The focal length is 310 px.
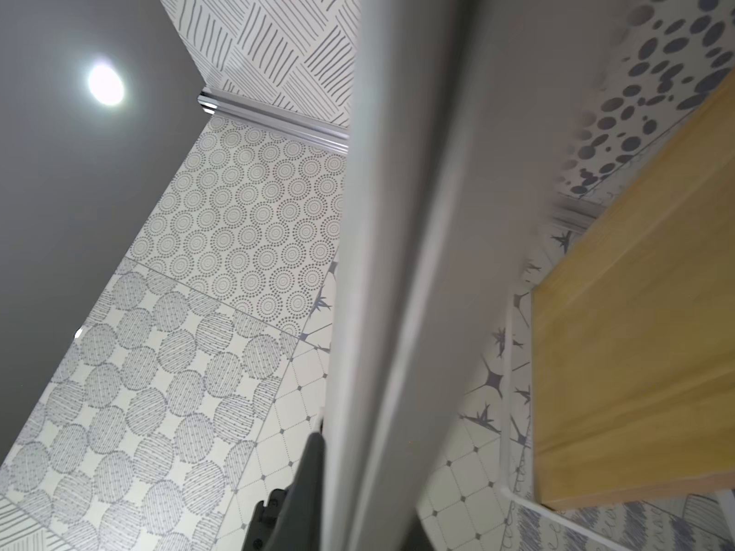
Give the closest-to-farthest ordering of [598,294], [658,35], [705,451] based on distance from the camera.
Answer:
1. [705,451]
2. [598,294]
3. [658,35]

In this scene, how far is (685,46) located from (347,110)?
1.248 ft

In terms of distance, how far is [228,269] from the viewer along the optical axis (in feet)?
1.614

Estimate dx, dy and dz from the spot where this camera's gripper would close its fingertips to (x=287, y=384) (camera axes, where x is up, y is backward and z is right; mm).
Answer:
(-100, -353, -111)

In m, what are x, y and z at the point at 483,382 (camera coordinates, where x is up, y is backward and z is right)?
(-0.141, -0.456, 0.163)

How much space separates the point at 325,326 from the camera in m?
0.473

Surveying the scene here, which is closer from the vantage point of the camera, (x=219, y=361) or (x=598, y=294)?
(x=598, y=294)

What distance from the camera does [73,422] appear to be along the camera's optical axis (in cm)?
42.7

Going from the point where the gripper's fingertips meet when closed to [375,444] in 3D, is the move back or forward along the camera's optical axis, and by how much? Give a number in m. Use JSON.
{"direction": "back", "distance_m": 0.040}

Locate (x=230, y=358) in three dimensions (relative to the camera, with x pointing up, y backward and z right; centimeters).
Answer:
(-11.8, -45.5, -21.0)

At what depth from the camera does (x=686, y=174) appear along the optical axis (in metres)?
0.207

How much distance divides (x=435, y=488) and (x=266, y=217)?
17.85 inches

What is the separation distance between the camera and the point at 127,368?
44.8 centimetres

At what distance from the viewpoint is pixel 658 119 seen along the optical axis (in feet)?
1.148

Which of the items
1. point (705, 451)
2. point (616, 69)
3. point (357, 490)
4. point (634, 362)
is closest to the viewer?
point (357, 490)

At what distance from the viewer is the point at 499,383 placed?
0.456 metres

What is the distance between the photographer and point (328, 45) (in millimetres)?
400

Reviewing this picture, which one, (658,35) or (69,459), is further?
(69,459)

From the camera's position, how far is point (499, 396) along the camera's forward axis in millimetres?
452

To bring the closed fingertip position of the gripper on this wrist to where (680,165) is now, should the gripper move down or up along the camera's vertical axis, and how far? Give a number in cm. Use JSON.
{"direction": "up", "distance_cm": 11.6}

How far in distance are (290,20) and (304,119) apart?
0.525 ft

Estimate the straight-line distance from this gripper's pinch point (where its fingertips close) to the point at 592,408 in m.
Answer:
0.198

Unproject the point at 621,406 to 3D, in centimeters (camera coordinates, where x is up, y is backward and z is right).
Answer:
(-7.1, -19.5, 14.8)

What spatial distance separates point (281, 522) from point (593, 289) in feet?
0.912

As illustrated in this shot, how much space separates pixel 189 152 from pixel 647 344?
26.14 inches

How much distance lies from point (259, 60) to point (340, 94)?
138 millimetres

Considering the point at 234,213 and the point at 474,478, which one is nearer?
the point at 474,478
